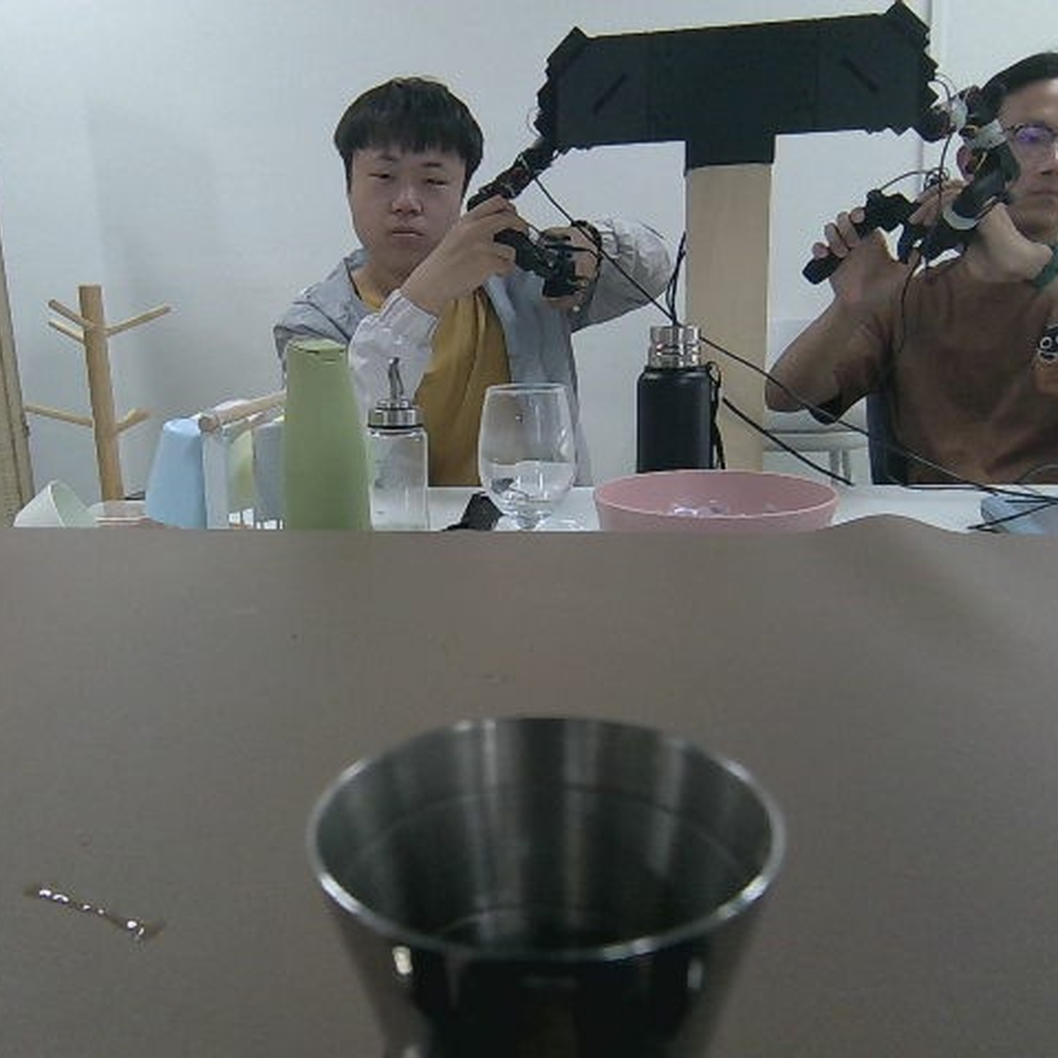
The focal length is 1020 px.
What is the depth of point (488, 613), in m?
0.541
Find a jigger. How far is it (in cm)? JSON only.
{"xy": [545, 882], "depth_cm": 12.6}
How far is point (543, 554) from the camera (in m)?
0.656
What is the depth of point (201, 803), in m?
0.351
